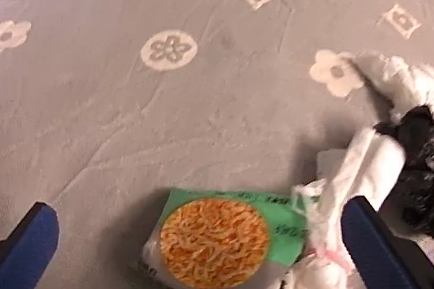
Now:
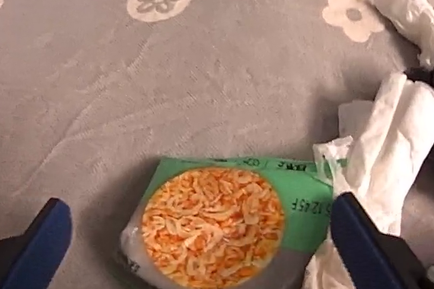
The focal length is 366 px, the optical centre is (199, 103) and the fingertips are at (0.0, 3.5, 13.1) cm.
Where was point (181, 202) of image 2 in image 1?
[190, 224]
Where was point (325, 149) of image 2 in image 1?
[302, 189]
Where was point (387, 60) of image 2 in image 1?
[363, 113]
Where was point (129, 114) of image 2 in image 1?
[142, 151]
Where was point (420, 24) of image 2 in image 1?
[394, 83]
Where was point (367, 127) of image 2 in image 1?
[339, 172]
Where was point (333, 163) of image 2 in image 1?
[307, 200]
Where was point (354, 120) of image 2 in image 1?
[330, 165]
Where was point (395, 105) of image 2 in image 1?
[363, 154]
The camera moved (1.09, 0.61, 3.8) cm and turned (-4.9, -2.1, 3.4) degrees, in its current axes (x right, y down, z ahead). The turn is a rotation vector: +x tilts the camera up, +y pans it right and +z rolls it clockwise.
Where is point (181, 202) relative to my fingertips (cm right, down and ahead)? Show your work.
Same point in image 1: (190, 224)
Lens distortion: small
Without the rotation = (190, 224) rotated by (4.9, 2.1, -3.4) degrees = (210, 190)
Disparity in x = 210 − 181 = 29 px
Pixels from centre = 210 − 199 = 11 px
Depth = (focal length × move right − pixels from centre × move ahead) / disparity = (366 × 1.09 − 11 × 3.8) / 29 = (398.94 − 41.8) / 29 = 357.14 / 29 = 12.3 cm
Right of the camera = (x − centre x) × depth / focal length = (181 − 199) × 12.3 / 366 = -0.6 cm
Down from the camera = (y − centre y) × depth / focal length = (202 − 103) × 12.3 / 366 = 3.3 cm
From the fingertips = (right, down, depth) − fingertips = (-0.6, 3.3, 12.3) − (0.0, 3.5, 13.1) = (-0.6, -0.2, -0.8) cm
Is that point where the fingertips would close? yes
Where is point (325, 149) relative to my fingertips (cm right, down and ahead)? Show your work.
Same point in image 1: (302, 189)
Lens distortion: small
Without the rotation = (302, 189) rotated by (4.9, 2.1, -3.4) degrees = (319, 151)
Disparity in x = 319 − 325 = -6 px, too small to triangulate
Estimated depth ≈ 14.4 cm
Right of the camera ≈ 5.2 cm
Down from the camera ≈ 1.9 cm
From the fingertips = (right, down, depth) − fingertips = (5.2, 1.9, 14.4) − (0.0, 3.5, 13.1) = (5.2, -1.6, 1.3) cm
Is that point where the fingertips would close? no
